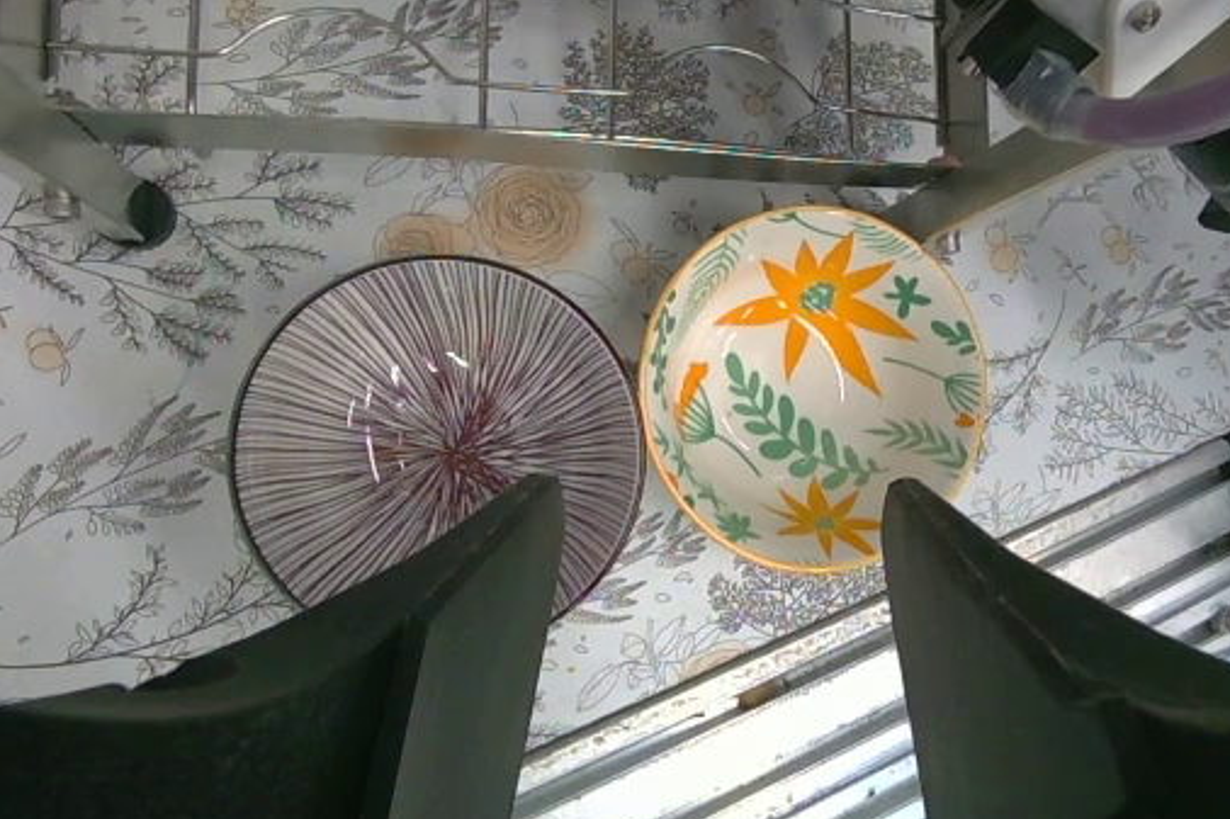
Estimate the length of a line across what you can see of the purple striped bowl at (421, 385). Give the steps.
Actual size ≈ 11.2 cm
Edge pixels: (234, 424), (642, 443)
Size in pixels = √((642 - 234)² + (443 - 424)²) = 408 px
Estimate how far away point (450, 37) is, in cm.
34.0
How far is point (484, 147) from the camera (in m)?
0.34
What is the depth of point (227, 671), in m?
0.07
